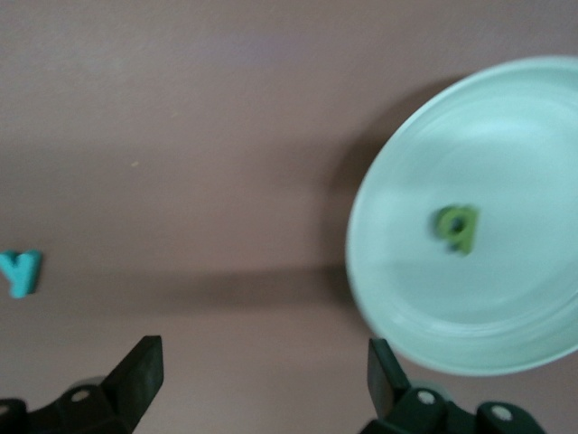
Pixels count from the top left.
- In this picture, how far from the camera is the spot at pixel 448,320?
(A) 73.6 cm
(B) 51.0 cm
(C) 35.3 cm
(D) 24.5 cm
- D
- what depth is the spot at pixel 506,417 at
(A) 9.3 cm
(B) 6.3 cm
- A
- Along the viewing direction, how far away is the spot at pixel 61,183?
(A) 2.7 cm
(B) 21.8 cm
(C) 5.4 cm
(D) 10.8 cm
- B
